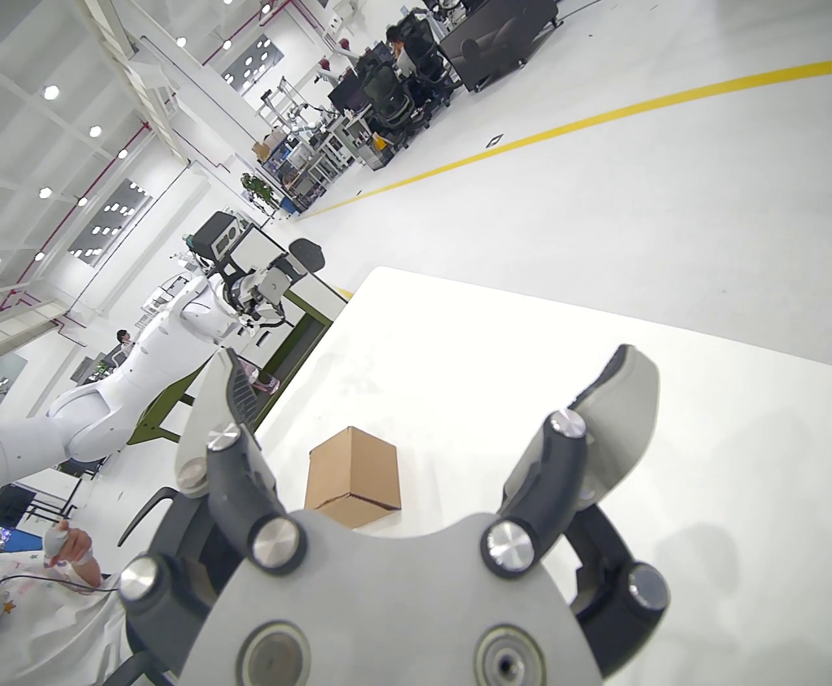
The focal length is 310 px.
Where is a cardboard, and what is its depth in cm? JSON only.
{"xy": [353, 470], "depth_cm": 33.9}
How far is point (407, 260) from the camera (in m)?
2.155
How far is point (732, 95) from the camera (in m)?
1.131
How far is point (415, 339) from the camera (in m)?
0.521
